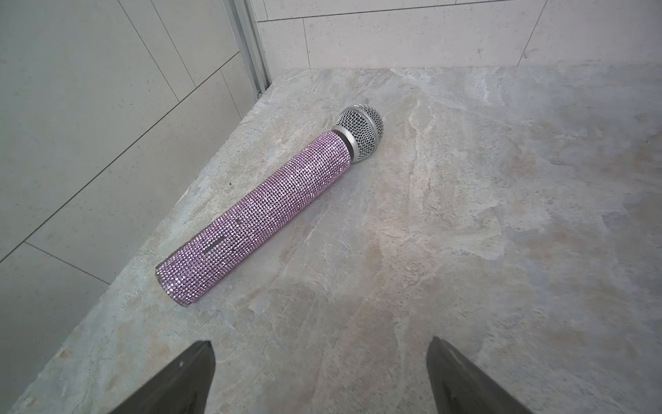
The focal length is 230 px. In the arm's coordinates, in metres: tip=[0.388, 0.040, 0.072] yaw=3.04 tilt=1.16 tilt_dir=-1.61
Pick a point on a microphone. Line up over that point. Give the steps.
Microphone: pixel (203, 260)
Where the gripper would land: (335, 372)
Gap right in the picture ≈ -0.092 m
Gap up in the picture ≈ 0.063 m
Picture right, in the arm's axes = (cos(yaw), sin(yaw)) = (cos(3.04), sin(3.04)) = (-0.995, 0.101)
Picture up, in the arm's axes = (-sin(yaw), cos(yaw)) = (-0.101, -0.995)
Move = gap right × picture right + gap up × picture up = -0.092 × (-0.995, 0.101) + 0.063 × (-0.101, -0.995) = (0.085, -0.072) m
New position = tip + move = (0.388, 0.040) + (0.085, -0.072) = (0.473, -0.032) m
Distance to move = √(0.085² + (-0.072)²) = 0.111 m
Lined up before the move (within 0.02 m)? 0.111 ≥ 0.02, so no
